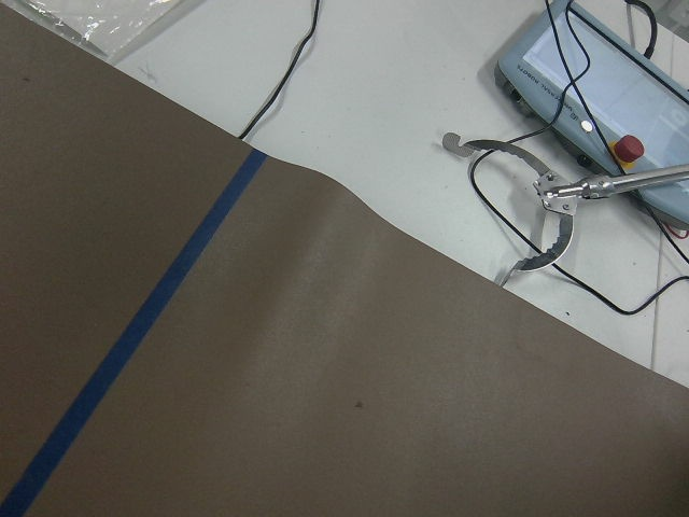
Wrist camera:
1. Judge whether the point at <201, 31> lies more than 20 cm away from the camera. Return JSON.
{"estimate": true}
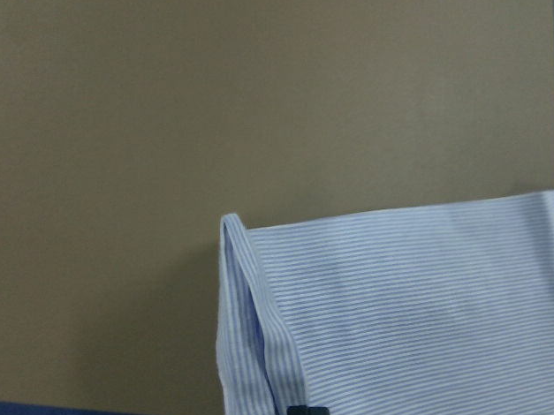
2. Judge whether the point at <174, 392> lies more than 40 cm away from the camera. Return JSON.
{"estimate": false}
